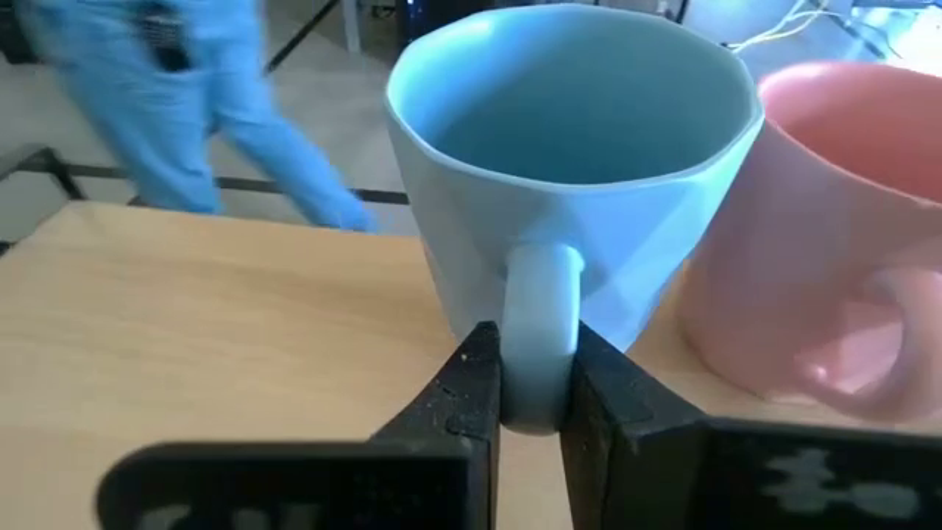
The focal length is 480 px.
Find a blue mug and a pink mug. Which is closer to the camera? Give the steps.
Blue mug: at (567, 206), depth ≈ 9.5 cm
Pink mug: at (832, 265), depth ≈ 13.2 cm
Comparison: 9.5 < 13.2
Answer: blue mug
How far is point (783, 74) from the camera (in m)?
0.16
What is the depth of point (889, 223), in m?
0.12
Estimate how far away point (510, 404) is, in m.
0.09
